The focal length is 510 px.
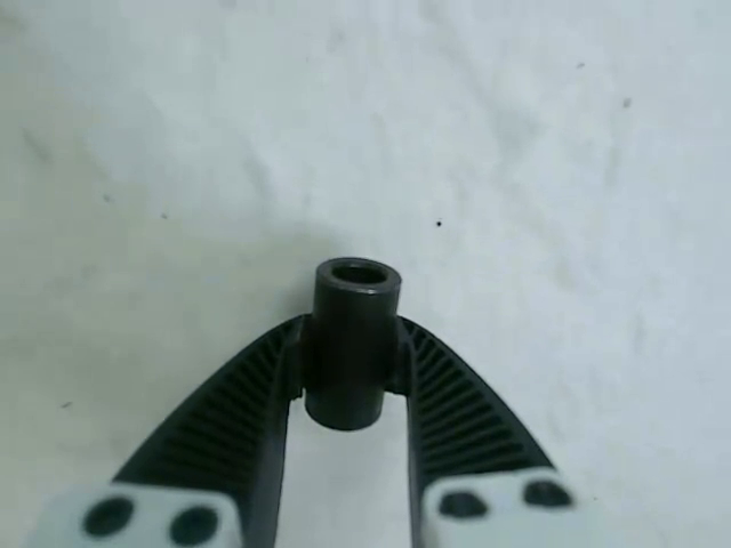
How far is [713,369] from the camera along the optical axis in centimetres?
13.7

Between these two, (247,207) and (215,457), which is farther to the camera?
(247,207)

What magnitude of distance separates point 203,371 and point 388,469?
5.7 cm

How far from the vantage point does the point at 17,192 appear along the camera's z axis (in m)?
0.124

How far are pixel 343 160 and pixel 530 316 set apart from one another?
0.203 feet

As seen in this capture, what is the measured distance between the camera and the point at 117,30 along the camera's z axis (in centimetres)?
11.8

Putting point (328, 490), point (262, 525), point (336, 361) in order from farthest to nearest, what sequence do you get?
1. point (328, 490)
2. point (336, 361)
3. point (262, 525)

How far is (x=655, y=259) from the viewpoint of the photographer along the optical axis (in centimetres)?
13.1

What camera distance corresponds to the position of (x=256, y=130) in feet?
0.403

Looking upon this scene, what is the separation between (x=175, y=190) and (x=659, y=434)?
141mm

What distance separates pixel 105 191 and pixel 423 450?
9.6 centimetres

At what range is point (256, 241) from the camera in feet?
0.420

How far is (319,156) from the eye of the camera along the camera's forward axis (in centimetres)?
12.4

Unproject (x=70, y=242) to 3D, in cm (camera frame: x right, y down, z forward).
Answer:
(-7.5, -0.8, 12.7)

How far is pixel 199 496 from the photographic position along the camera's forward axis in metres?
0.074

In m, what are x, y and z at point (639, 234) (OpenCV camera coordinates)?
(0.065, -0.010, 0.129)

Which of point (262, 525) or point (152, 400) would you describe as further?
point (152, 400)

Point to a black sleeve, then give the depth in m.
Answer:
(356, 297), 0.110 m
